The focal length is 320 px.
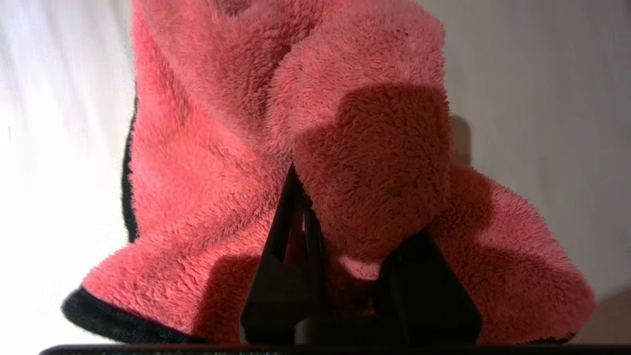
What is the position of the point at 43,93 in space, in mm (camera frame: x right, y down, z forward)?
(-132, -41, 151)

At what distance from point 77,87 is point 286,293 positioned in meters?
0.153

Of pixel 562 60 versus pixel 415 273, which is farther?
pixel 562 60

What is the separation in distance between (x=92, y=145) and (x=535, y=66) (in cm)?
23.8

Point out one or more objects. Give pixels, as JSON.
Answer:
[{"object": "cloth", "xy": [236, 148]}]

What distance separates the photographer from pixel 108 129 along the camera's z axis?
15.3cm

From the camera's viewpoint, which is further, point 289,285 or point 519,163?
point 519,163

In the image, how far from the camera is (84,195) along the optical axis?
0.495 ft

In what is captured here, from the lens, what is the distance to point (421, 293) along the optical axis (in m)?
0.072

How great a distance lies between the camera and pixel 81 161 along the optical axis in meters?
0.152

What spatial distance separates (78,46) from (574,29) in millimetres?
265

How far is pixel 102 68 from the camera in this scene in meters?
0.153

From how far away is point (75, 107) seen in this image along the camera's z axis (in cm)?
15.2

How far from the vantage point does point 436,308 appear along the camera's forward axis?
6.9 cm

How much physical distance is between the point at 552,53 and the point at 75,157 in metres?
0.259

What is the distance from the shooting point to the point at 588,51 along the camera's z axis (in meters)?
0.179

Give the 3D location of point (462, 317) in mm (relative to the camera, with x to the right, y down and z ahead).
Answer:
(31, 29, 66)
